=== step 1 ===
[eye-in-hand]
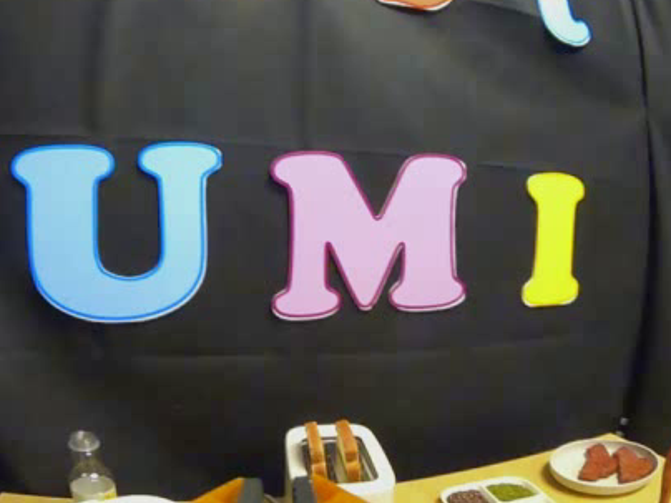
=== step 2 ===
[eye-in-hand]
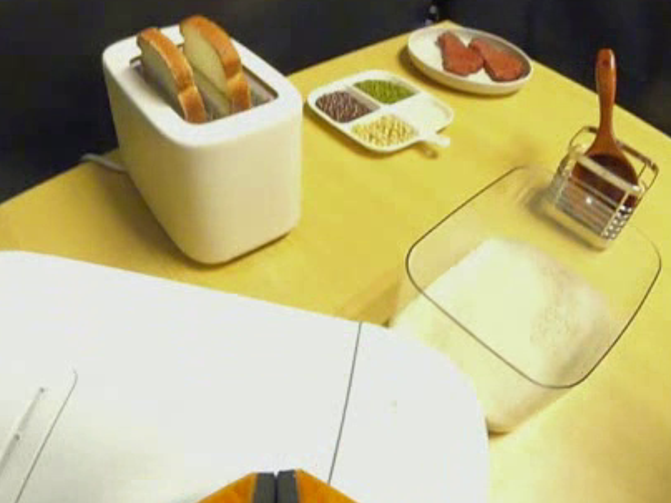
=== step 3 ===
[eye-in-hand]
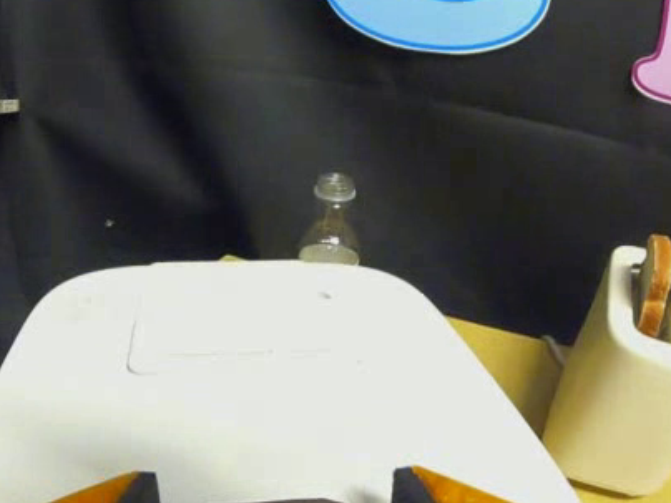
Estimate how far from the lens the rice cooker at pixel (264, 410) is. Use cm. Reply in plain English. The depth is 20.4 cm.
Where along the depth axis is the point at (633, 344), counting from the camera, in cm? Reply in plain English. 31.7 cm from the camera.
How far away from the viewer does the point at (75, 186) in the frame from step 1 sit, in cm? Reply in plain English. About 72.5 cm from the camera.
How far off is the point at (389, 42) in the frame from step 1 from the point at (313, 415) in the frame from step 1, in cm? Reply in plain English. About 75.3 cm.
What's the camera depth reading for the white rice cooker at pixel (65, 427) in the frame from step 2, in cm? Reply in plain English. Around 16.3 cm.
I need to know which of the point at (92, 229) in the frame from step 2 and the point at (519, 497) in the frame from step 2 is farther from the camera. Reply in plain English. The point at (92, 229) in the frame from step 2.
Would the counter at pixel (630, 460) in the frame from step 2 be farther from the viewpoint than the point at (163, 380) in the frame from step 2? yes
